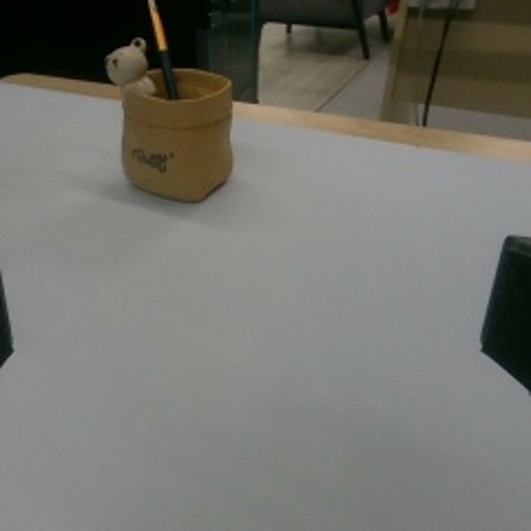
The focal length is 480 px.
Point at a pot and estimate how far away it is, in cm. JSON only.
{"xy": [178, 138], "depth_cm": 32.8}
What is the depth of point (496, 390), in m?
0.214
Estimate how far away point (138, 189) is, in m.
0.382
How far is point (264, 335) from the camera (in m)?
0.249
